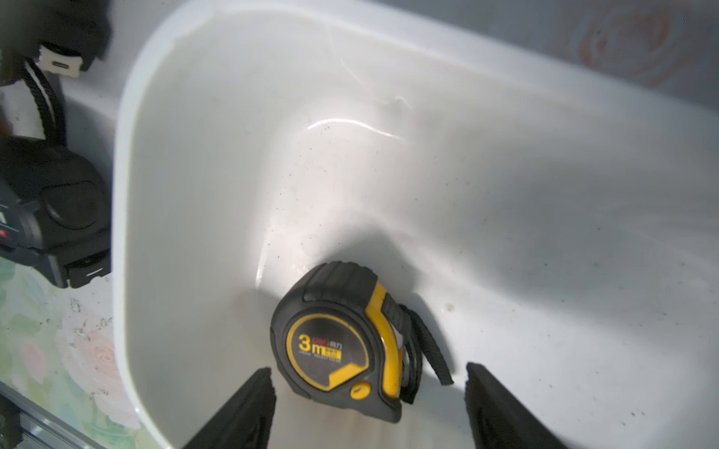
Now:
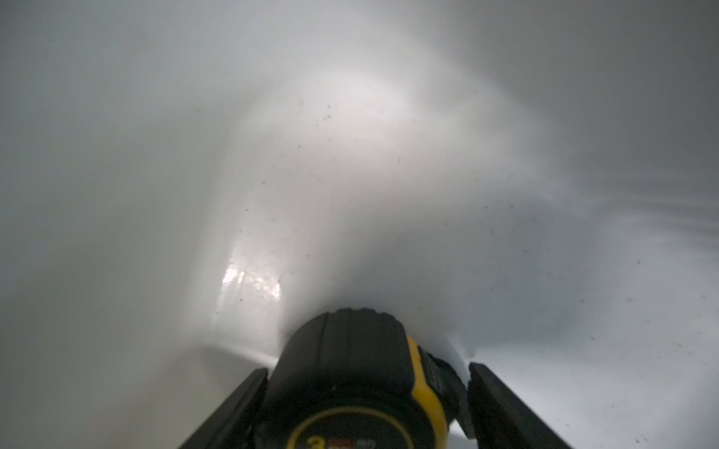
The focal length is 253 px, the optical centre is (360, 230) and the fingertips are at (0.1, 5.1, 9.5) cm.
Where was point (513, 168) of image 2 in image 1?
[465, 153]
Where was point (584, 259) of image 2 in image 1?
[540, 227]
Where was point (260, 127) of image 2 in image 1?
[285, 138]
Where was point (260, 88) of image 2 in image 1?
[281, 114]
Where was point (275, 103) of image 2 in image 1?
[293, 122]
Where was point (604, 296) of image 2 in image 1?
[567, 260]
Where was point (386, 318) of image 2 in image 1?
[363, 269]
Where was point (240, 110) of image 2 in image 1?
[271, 129]
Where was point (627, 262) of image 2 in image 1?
[584, 230]
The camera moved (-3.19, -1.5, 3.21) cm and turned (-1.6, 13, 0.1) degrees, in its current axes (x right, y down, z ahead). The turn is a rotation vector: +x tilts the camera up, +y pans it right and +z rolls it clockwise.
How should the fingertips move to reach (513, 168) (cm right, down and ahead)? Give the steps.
In image 1: (465, 153)
Lens distortion: small
Corrected for the turn = (465, 153) rotated by (1.6, -13, -0.1) degrees = (403, 150)
Disparity in x = 403 − 513 = -110 px
Pixels from centre = 403 − 360 = 43 px
Depth = (focal length × move right − pixels from centre × move ahead) / disparity = (253 × (-3.19) − 43 × 3.21) / (-110) = (-807.07 − 138.03) / (-110) = -945.1 / (-110) = 8.6 cm
Right of the camera = (x − centre x) × depth / focal length = (513 − 360) × 8.6 / 253 = 5.2 cm
Down from the camera = (y − centre y) × depth / focal length = (168 − 230) × 8.6 / 253 = -2.1 cm
From the fingertips = (right, down, depth) − fingertips = (5.2, -2.1, 8.6) − (0.1, 5.1, 9.5) = (5.1, -7.2, -0.9) cm
Would closing now pinch that exact spot? no
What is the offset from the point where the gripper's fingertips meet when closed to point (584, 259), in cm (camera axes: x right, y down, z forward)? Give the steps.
In image 1: (540, 227)
Lens distortion: small
Corrected for the turn = (540, 227) rotated by (1.6, -13, -0.1) degrees = (465, 220)
Disparity in x = 465 − 584 = -119 px
Pixels from centre = 465 − 360 = 105 px
Depth = (focal length × move right − pixels from centre × move ahead) / disparity = (253 × (-3.19) − 105 × 3.21) / (-119) = (-807.07 − 337.05) / (-119) = -1144.12 / (-119) = 9.6 cm
Right of the camera = (x − centre x) × depth / focal length = (584 − 360) × 9.6 / 253 = 8.5 cm
Down from the camera = (y − centre y) × depth / focal length = (259 − 230) × 9.6 / 253 = 1.1 cm
From the fingertips = (right, down, depth) − fingertips = (8.5, 1.1, 9.6) − (0.1, 5.1, 9.5) = (8.4, -4.0, 0.1) cm
Would closing now pinch that exact spot? no
